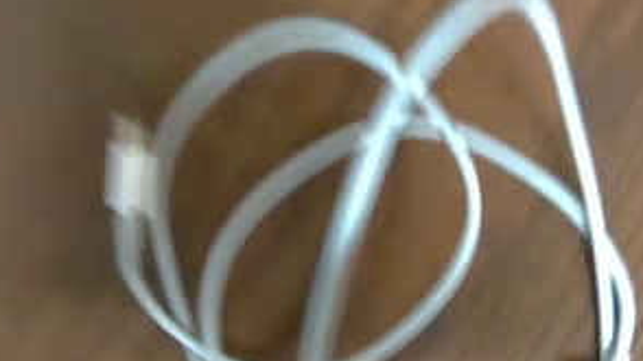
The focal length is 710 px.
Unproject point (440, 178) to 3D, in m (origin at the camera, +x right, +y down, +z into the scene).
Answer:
(0.033, 0.000, 0.200)

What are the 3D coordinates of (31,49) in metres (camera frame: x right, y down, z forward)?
(-0.093, -0.042, 0.229)

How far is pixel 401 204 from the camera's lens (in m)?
0.199

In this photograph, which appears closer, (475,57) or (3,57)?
(475,57)

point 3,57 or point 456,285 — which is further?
point 3,57

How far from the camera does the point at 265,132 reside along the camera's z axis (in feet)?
0.689

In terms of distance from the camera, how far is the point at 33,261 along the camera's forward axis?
0.208 meters

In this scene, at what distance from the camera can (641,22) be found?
205 mm

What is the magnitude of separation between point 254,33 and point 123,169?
0.188ft

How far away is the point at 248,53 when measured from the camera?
219mm

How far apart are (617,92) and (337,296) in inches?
3.78

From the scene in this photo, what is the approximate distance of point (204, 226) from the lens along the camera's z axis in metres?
0.204

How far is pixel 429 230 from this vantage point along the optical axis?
0.641 feet

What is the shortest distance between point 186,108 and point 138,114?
1.5 cm

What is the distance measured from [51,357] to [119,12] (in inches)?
4.30

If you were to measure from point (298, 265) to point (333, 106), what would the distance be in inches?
1.89

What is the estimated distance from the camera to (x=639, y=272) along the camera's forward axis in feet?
0.609

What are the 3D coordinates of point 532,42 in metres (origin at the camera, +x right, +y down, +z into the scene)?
(0.060, -0.039, 0.208)

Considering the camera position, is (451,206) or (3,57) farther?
(3,57)

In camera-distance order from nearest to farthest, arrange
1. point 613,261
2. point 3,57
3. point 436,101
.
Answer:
1. point 613,261
2. point 436,101
3. point 3,57

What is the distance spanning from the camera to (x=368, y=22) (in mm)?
217

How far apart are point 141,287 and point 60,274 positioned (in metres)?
0.026

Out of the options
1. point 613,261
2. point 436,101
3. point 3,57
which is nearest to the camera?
point 613,261
